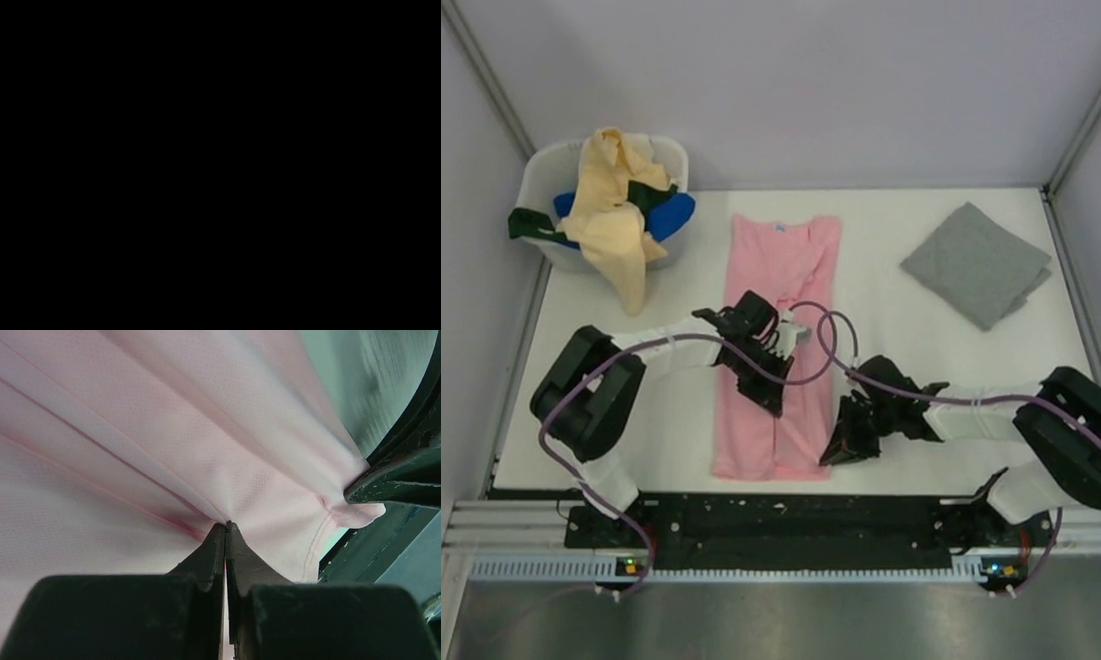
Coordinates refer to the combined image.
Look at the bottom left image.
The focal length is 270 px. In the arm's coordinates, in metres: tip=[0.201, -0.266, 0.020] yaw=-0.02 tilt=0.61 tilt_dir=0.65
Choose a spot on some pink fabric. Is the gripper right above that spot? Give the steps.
Pink fabric: at (173, 433)
Spot straight below the gripper: (223, 527)
Offset right in the image ≈ -0.022 m
Offset up in the image ≈ 0.058 m
Image right, in the arm's axes = (cos(yaw), sin(yaw)) = (cos(-0.02), sin(-0.02)) = (1.000, -0.020)
Image up, in the arm's axes = (-sin(yaw), cos(yaw)) = (0.020, 1.000)
Move = offset right × image right + offset up × image up = -0.022 × (1.000, -0.020) + 0.058 × (0.020, 1.000) = (-0.021, 0.058) m
Goal = tip + move = (0.201, -0.266) + (-0.021, 0.058) = (0.180, -0.208) m
Distance to move = √((-0.021)² + 0.058²) = 0.062 m
Lined up (within 0.02 m)? 0.062 ≥ 0.02, so no
